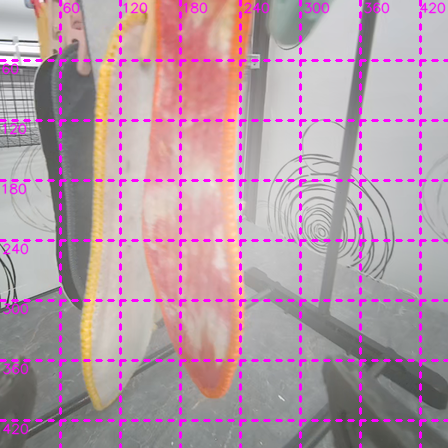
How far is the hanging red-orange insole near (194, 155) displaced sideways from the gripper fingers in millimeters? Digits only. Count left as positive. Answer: -8
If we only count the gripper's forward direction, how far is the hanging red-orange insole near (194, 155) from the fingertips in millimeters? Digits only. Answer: 77
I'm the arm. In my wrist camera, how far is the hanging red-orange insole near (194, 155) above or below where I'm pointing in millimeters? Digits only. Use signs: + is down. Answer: -37
